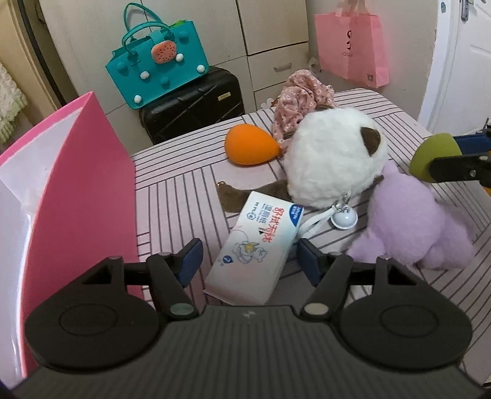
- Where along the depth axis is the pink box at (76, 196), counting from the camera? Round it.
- around 11 cm
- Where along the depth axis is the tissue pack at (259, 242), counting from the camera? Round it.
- around 15 cm
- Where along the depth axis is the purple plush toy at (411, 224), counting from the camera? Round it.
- around 12 cm
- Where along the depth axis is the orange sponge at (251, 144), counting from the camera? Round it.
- around 21 cm
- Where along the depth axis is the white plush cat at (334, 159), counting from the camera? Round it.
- around 14 cm
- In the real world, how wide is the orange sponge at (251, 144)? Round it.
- around 5 cm
